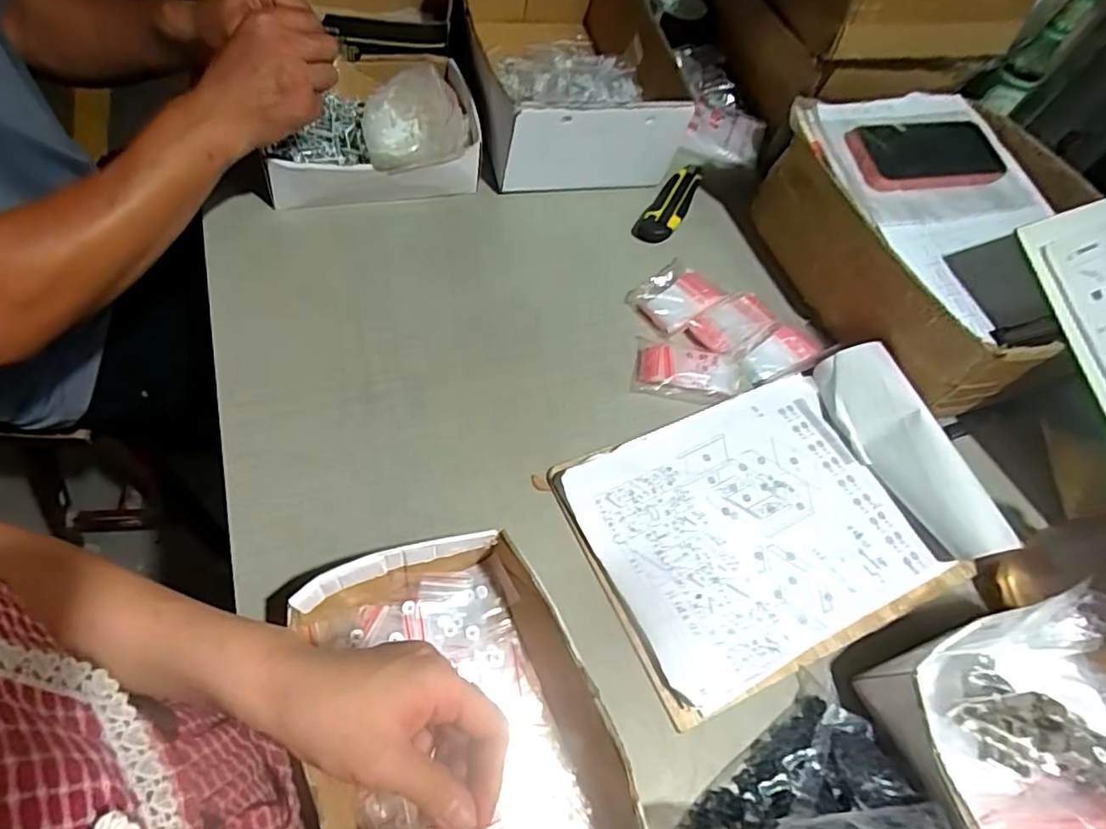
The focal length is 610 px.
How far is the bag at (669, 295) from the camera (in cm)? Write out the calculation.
Endpoints: (644, 319), (699, 273)
Physical size ≈ 7.5 cm
Apparent size = sqrt((699 - 644)^2 + (319 - 273)^2) = 72 px
Distance = focal length * physical size / apparent size = 610 * 7.5 / 72 = 63.5 cm
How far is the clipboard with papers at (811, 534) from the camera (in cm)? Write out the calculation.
Endpoints: (614, 608), (944, 432)
Physical size ≈ 32.0 cm
Apparent size = sqrt((944 - 614)^2 + (608 - 432)^2) = 374 px
Distance = focal length * physical size / apparent size = 610 * 32.0 / 374 = 52.2 cm
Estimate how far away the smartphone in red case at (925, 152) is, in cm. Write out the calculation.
Endpoints: (853, 160), (997, 151)
Physical size ≈ 14.3 cm
Apparent size = sqrt((997 - 853)^2 + (160 - 151)^2) = 144 px
Distance = focal length * physical size / apparent size = 610 * 14.3 / 144 = 60.6 cm
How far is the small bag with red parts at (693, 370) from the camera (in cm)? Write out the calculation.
Endpoints: (634, 365), (739, 376)
Physical size ≈ 10.3 cm
Apparent size = sqrt((739 - 634)^2 + (376 - 365)^2) = 106 px
Distance = focal length * physical size / apparent size = 610 * 10.3 / 106 = 59.3 cm
